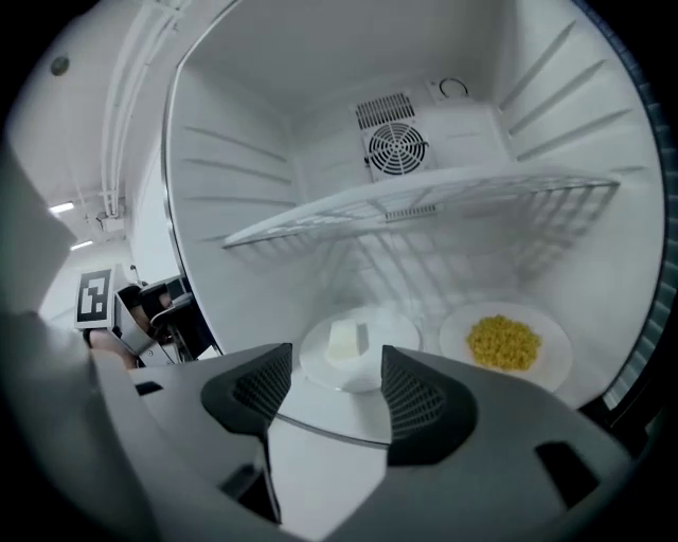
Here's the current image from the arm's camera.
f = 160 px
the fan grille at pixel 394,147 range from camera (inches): 7.4
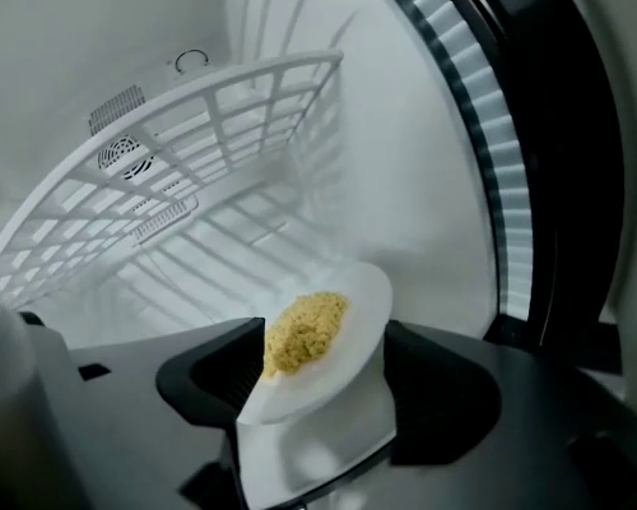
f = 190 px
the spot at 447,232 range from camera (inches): 3.7
